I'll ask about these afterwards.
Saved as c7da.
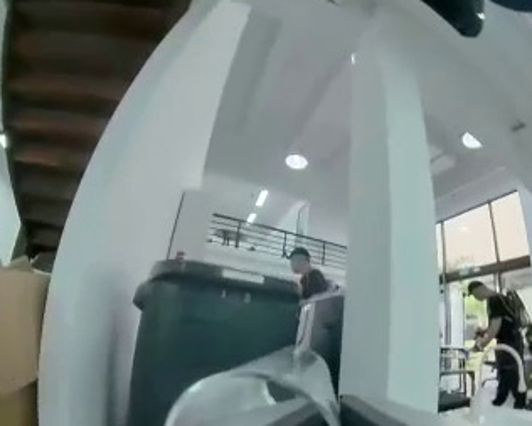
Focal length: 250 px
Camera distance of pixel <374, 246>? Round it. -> Approximately 69 cm.
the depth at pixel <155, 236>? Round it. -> Roughly 145 cm from the viewpoint.
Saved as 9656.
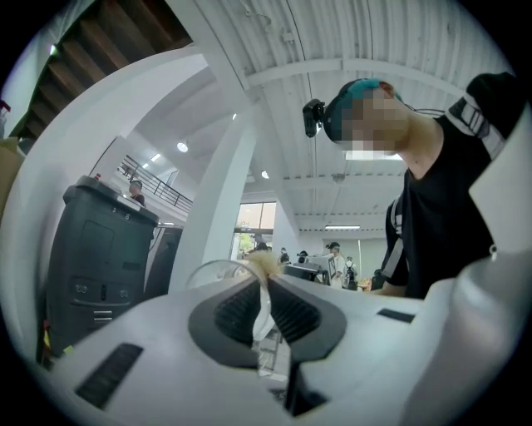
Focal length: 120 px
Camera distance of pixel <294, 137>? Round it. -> Approximately 168 cm.
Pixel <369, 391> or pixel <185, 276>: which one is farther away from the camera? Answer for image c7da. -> The more distant is pixel <185, 276>.
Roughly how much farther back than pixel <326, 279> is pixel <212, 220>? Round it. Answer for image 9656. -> Close to 37 cm.
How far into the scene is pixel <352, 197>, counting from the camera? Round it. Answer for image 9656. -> About 282 cm.
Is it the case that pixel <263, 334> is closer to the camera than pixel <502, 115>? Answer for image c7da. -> yes
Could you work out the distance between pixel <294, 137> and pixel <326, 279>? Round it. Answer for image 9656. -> 193 cm or so.
